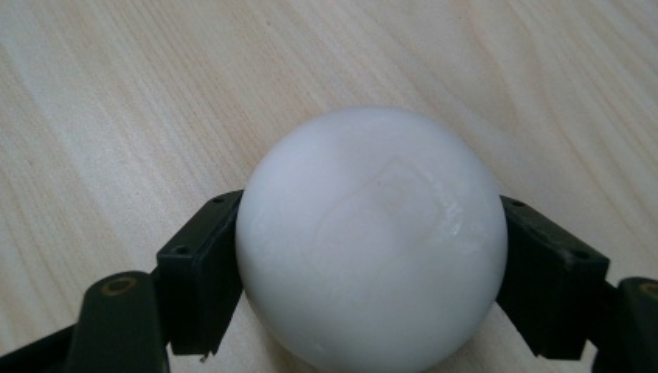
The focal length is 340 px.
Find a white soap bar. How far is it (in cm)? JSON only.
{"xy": [371, 233], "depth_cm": 6.7}
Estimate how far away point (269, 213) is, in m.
0.072
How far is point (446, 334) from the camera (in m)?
0.068
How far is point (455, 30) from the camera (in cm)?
12.2
